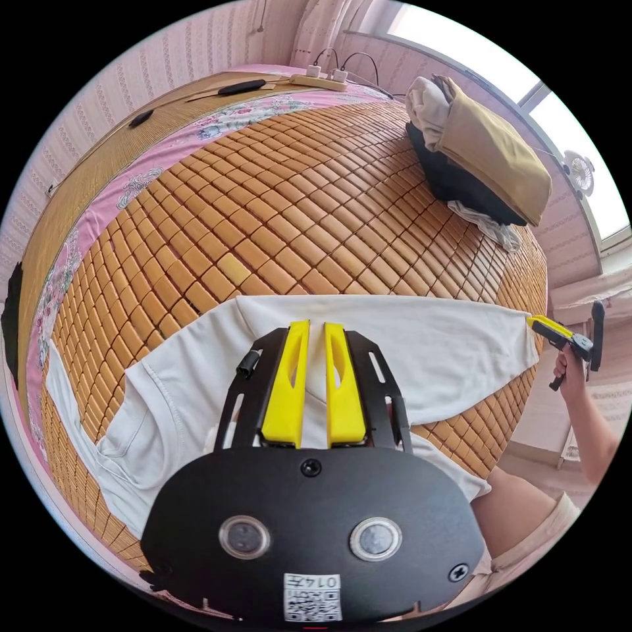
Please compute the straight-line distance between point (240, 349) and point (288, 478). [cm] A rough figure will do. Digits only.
14
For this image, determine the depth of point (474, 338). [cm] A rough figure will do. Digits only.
22
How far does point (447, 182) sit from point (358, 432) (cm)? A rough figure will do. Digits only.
40
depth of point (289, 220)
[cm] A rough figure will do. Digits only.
20
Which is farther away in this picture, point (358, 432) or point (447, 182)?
point (447, 182)
